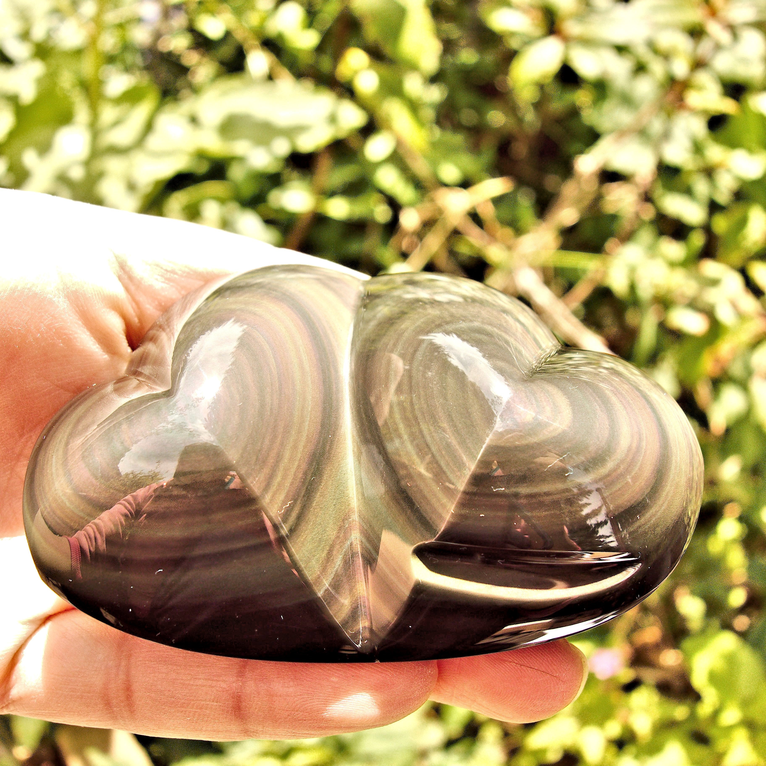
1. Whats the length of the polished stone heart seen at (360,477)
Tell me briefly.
0.104 m, roughly.
